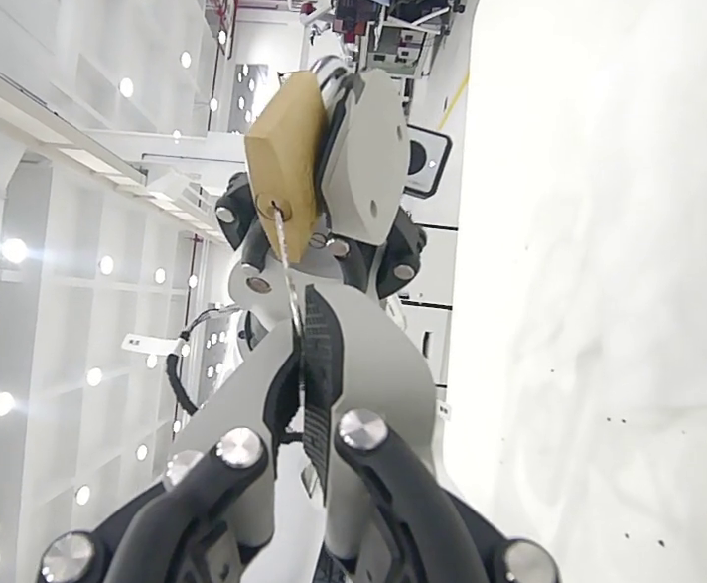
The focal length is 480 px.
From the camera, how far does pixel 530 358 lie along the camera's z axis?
39.1 cm

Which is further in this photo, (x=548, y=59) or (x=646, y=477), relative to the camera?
(x=548, y=59)

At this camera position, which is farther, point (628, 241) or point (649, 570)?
point (628, 241)

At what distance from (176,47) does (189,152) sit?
157.7 centimetres

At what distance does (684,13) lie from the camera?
0.239m

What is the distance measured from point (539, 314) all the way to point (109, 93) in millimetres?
5314

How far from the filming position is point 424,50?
4.940 metres

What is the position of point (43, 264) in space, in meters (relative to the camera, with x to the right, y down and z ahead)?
(-2.790, -0.264, 3.920)

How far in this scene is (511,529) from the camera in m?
0.402

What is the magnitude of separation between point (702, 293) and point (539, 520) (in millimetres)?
209

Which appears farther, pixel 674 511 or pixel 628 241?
pixel 628 241

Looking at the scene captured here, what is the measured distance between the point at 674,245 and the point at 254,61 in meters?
6.792

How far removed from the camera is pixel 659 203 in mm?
253

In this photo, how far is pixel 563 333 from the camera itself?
34.0 centimetres

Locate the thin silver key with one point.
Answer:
(293,296)

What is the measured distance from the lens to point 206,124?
622.6 centimetres

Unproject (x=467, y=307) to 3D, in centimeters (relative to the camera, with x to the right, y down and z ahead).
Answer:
(13.2, 1.9, 58.3)

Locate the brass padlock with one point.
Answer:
(288, 154)

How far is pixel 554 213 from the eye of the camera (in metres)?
0.370
